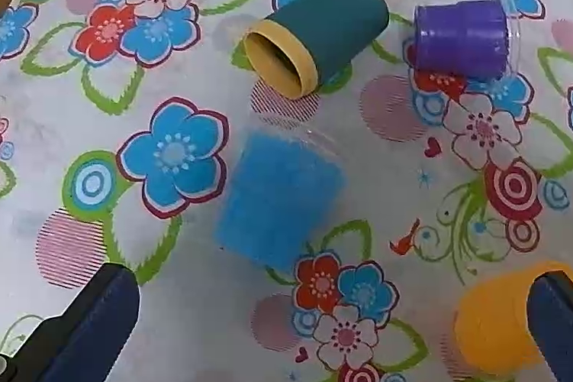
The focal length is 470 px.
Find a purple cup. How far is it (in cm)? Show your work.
Pixel: (462, 39)
Endpoints: (460, 1), (462, 75)
Apparent size = √((462 - 460)² + (75 - 1)²) = 74 px
Real size ≈ 6.1 cm
Distance from the camera = focal length · real size / apparent size = 470 · 6.1 / 74 = 38.7 cm
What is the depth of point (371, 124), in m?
0.369
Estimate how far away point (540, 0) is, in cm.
47.2
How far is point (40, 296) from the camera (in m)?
0.273
